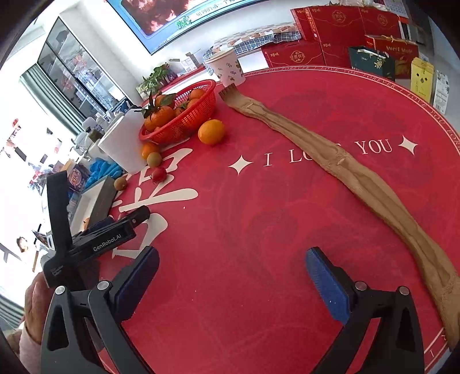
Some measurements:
Question: Does a 0.65 inches opening suffice to grasp the orange at (211,131) across its width?
Answer: Nope.

Question: distance camera the wooden back scratcher
Answer: ~4.1 inches.

Question: What's the z-distance of the orange at (211,131) from the camera?
Answer: ~8.4 inches.

